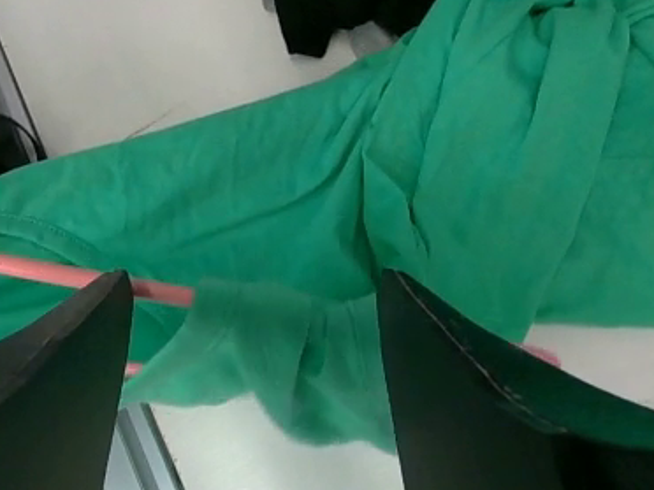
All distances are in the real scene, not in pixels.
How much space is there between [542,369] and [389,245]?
0.832 ft

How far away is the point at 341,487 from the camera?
1.223 feet

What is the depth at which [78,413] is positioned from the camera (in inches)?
4.11

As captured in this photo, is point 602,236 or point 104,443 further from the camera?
point 602,236

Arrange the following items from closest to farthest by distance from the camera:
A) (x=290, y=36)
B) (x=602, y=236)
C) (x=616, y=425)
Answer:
(x=616, y=425) → (x=602, y=236) → (x=290, y=36)

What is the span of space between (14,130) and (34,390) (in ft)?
1.36

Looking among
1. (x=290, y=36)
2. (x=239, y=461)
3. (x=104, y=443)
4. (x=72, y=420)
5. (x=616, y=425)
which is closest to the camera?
(x=616, y=425)

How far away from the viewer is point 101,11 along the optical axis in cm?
47.9

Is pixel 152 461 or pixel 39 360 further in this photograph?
pixel 152 461

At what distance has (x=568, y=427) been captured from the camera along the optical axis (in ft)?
0.24

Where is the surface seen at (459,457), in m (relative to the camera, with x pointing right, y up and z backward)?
(0.017, -0.027, -0.091)

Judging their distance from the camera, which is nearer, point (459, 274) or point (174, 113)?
point (459, 274)

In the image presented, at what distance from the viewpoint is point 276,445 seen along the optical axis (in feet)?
1.25

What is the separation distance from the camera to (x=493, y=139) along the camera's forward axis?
1.178 ft

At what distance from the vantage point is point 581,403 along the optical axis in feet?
0.27

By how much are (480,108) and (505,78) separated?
0.80 inches

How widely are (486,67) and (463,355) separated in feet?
0.96

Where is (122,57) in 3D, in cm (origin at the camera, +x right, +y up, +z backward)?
(-14.4, 13.3, -46.6)

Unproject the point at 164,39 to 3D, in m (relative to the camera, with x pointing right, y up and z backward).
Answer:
(-0.114, 0.144, -0.464)

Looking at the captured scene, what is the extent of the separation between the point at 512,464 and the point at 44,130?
0.46 meters

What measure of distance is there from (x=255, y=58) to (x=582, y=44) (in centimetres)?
20.0

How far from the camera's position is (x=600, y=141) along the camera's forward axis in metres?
0.34

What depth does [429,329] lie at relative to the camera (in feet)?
0.36
